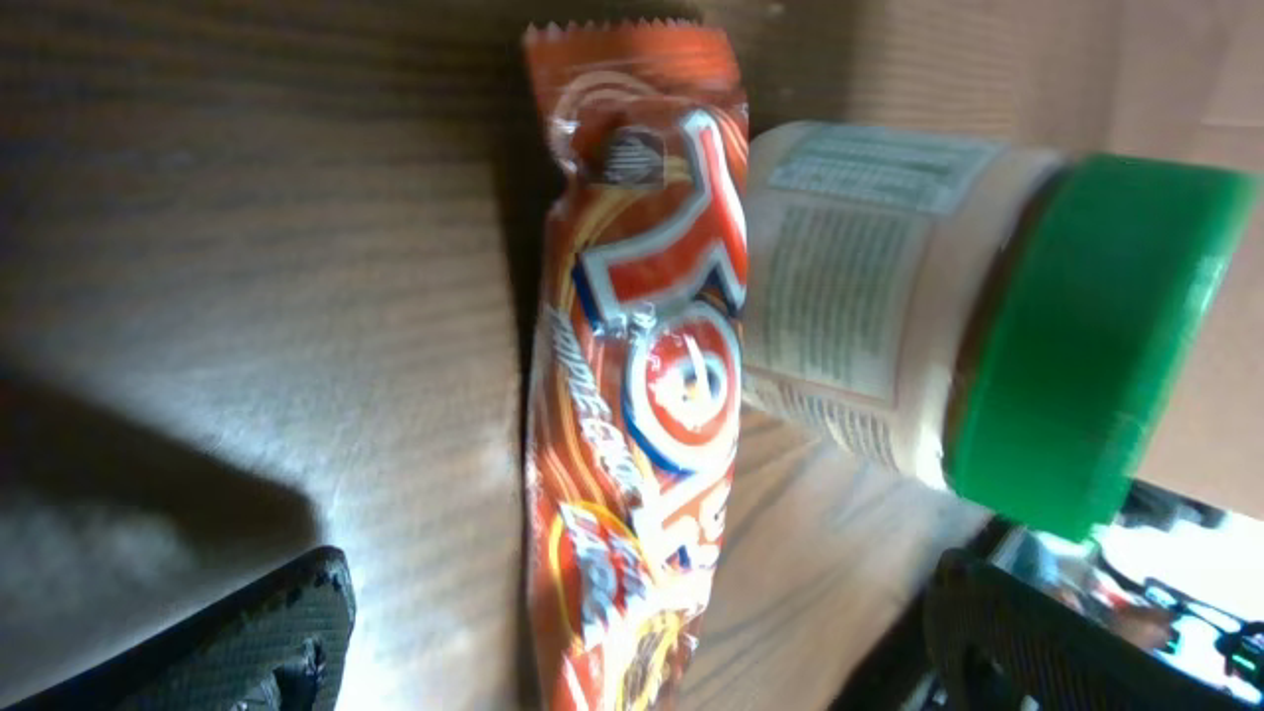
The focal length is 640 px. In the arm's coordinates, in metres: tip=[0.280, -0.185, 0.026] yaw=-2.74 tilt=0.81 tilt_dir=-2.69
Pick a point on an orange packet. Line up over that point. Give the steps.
Orange packet: at (634, 405)
Where the gripper would land: (477, 473)
Gap right in the picture ≈ 0.013 m
Gap up in the picture ≈ 0.021 m
Picture right, in the arm's axes = (cos(yaw), sin(yaw)) = (cos(-2.74), sin(-2.74)) = (-0.920, -0.391)
Picture up, in the arm's axes = (-sin(yaw), cos(yaw)) = (0.391, -0.920)
Move = gap right · picture right + gap up · picture up = 0.013 · (-0.920, -0.391) + 0.021 · (0.391, -0.920) = (-0.004, -0.024) m
New position = tip + move = (0.280, -0.185) + (-0.004, -0.024) = (0.276, -0.209) m
Distance to move = √((-0.004)² + (-0.024)²) = 0.024 m
Lined up already (within 0.02 m)? 0.024 ≥ 0.02, so no
